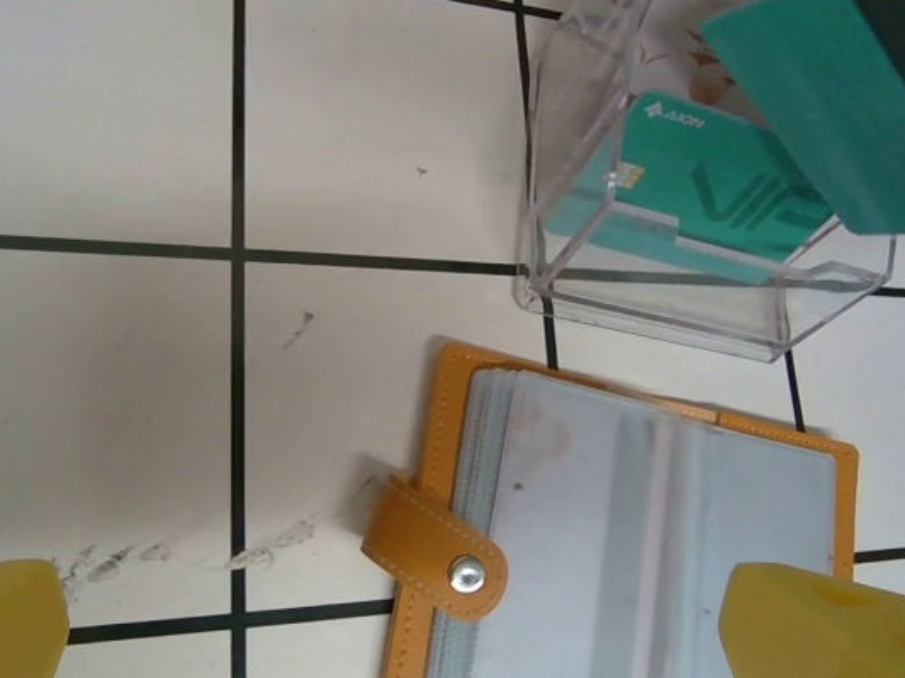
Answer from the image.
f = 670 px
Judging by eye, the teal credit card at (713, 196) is two hundred two millimetres from the camera.
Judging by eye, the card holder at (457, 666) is one hundred eighty millimetres from the camera.
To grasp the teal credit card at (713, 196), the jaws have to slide right.
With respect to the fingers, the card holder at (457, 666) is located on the right.
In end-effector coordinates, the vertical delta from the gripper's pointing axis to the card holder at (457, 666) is eighty-five millimetres down.
